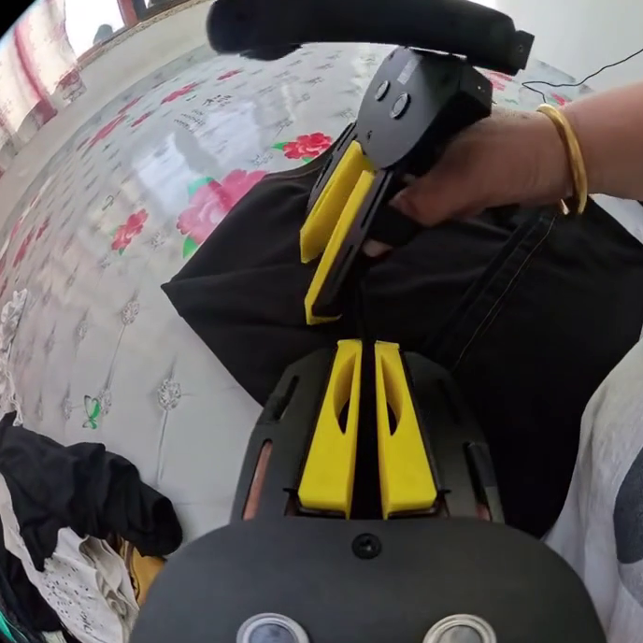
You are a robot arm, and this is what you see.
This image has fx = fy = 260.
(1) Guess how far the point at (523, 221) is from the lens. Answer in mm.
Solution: 234 millimetres.
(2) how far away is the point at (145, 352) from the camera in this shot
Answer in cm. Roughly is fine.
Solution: 26 centimetres.
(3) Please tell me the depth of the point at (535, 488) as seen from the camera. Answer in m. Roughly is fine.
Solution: 0.15 metres.
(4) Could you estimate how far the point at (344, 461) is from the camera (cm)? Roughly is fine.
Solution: 7 centimetres.
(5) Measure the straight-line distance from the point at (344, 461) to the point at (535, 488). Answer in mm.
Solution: 218 millimetres.
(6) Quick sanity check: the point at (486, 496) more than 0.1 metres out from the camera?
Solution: No.
